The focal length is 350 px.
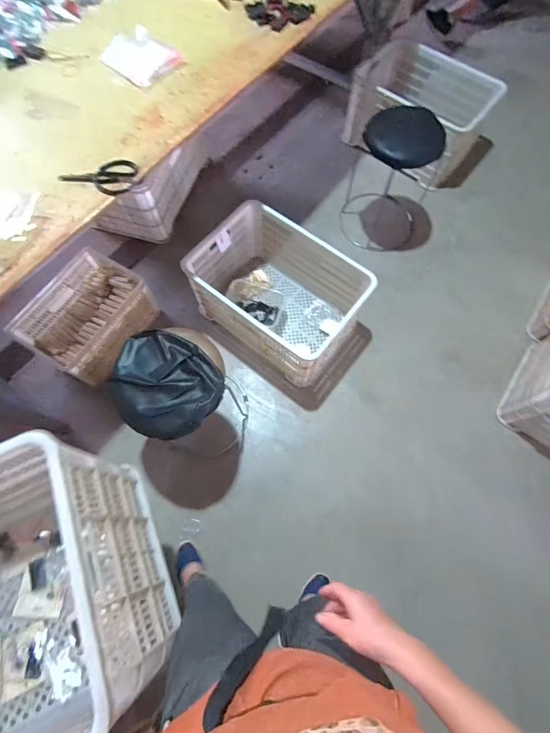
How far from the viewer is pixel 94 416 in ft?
4.754

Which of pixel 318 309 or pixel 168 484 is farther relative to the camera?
pixel 318 309

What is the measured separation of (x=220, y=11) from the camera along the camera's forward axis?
1.116 metres

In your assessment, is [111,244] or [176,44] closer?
[176,44]

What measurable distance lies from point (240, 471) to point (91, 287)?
3.248ft

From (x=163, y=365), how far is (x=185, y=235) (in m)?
1.096

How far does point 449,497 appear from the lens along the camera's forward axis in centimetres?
135.8

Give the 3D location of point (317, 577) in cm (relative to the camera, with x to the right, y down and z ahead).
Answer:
(14.6, 71.9, 118.2)

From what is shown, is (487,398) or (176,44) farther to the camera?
(487,398)

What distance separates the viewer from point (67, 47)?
1059mm

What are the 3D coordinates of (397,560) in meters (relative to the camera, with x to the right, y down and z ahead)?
(0.462, 0.730, 1.307)

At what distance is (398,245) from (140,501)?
164.3 centimetres

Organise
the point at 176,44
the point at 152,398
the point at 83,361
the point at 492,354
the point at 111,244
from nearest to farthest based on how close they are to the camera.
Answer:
the point at 152,398 < the point at 176,44 < the point at 83,361 < the point at 492,354 < the point at 111,244

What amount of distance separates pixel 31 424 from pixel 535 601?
1.971 meters

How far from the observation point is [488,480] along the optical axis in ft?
4.460

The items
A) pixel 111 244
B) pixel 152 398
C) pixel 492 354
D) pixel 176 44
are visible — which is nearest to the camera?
pixel 152 398

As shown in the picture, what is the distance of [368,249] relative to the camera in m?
1.684

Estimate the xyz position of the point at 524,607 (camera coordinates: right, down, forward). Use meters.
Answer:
(0.881, 0.849, 1.225)

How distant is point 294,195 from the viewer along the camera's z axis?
2.004m

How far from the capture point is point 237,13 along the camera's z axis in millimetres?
1102

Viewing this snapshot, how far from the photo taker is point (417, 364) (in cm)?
148.2

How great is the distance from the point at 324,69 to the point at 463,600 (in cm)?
262.2

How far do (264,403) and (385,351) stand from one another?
1.895 feet
